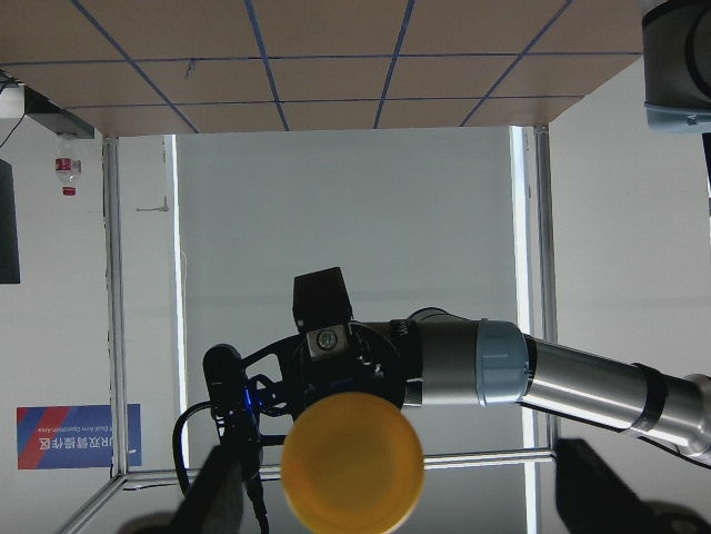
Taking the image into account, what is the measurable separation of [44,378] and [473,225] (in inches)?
84.71

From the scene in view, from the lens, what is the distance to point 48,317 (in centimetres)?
241.5

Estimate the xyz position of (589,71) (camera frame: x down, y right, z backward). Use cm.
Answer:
(-40.3, 47.8, -106.5)

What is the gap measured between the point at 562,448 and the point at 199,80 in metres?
1.043

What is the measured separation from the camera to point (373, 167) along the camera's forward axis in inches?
97.39

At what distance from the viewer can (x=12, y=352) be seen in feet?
7.899

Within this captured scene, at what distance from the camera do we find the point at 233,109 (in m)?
1.208

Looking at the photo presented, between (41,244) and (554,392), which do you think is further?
(41,244)

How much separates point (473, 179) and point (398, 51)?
1622mm

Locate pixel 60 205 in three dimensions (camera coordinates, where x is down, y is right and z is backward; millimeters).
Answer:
(-289, -1391, -2414)

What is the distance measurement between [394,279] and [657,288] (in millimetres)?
1261

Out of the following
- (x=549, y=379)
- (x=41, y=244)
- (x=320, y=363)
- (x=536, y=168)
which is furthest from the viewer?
(x=41, y=244)

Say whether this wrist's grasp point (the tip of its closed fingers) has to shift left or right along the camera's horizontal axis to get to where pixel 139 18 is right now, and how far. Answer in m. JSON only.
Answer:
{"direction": "left", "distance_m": 0.339}

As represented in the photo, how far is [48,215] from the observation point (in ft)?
7.915

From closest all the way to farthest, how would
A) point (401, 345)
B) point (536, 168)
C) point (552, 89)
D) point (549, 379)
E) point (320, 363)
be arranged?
point (320, 363)
point (401, 345)
point (549, 379)
point (552, 89)
point (536, 168)

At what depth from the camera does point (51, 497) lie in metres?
2.420

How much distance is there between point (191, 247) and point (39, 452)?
119.3 centimetres

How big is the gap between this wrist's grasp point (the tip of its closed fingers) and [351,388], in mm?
98

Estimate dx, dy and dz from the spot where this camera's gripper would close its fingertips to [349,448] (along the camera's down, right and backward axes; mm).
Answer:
(-2, -14, 3)

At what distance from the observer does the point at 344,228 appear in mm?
2477

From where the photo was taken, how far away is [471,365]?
17.28 inches

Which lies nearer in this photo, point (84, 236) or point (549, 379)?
point (549, 379)

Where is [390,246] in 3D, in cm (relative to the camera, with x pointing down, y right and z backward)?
(-9.9, 15.7, -248.2)

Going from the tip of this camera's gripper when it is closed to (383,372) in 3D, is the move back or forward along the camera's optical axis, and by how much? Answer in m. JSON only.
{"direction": "forward", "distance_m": 0.145}

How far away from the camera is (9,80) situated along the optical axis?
1084 millimetres

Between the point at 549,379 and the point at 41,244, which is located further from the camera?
the point at 41,244

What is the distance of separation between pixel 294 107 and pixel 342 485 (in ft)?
3.781
